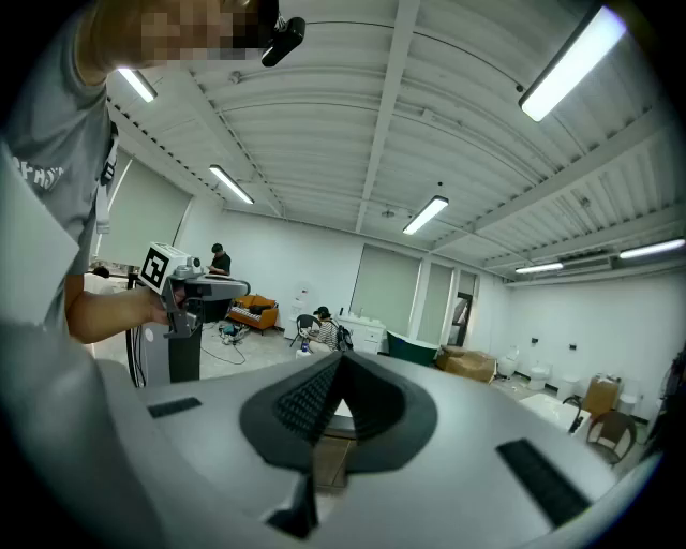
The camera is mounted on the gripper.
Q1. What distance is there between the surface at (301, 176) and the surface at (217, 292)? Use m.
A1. About 2.60 m

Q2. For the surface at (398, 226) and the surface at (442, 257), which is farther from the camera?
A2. The surface at (442, 257)

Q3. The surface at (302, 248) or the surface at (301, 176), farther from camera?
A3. The surface at (302, 248)

